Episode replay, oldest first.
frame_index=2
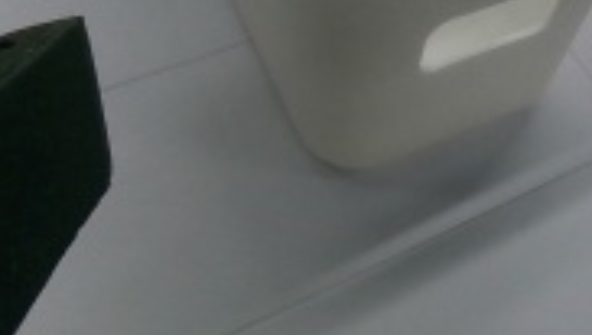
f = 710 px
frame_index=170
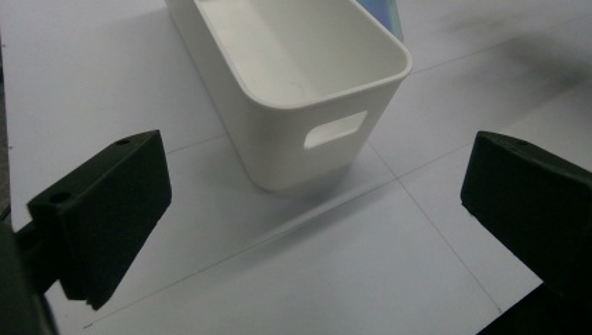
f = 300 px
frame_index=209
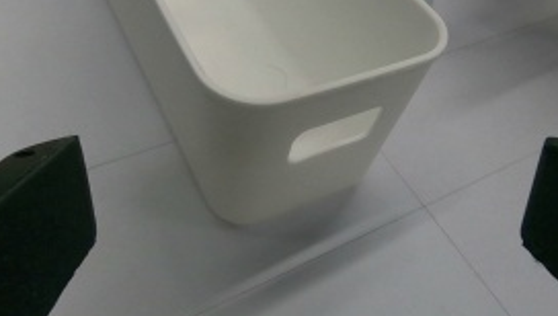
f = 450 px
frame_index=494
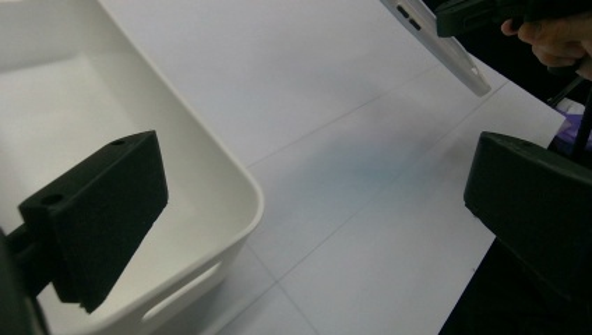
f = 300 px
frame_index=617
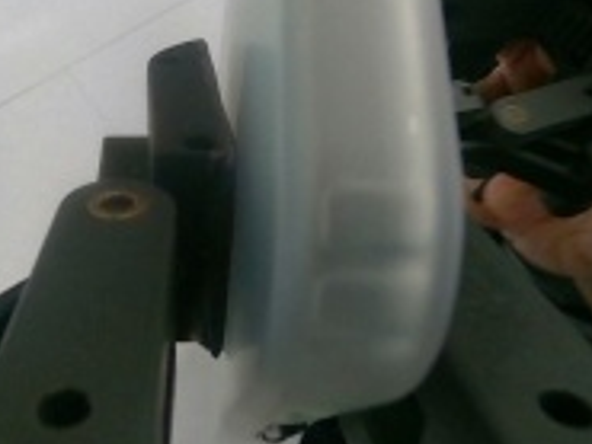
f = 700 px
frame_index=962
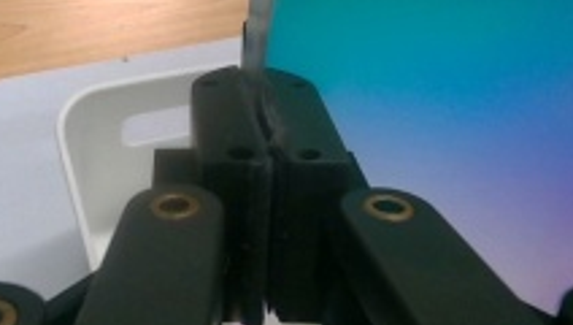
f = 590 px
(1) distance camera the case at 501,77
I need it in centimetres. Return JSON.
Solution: {"answer_cm": 12.7}
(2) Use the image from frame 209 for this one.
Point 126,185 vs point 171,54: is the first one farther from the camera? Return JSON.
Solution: {"answer": true}
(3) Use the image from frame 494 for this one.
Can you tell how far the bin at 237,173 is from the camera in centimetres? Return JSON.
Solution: {"answer_cm": 15.4}
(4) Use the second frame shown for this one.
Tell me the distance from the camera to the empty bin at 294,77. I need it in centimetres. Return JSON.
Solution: {"answer_cm": 27.9}
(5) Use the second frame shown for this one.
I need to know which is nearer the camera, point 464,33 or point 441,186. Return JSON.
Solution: {"answer": "point 441,186"}
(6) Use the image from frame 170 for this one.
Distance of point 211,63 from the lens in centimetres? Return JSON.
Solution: {"answer_cm": 19.1}
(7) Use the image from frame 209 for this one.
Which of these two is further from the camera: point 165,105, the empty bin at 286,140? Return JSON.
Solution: {"answer": "point 165,105"}
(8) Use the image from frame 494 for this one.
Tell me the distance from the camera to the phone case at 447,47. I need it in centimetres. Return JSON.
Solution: {"answer_cm": 21.3}
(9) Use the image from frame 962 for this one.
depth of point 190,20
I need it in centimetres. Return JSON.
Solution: {"answer_cm": 41.0}
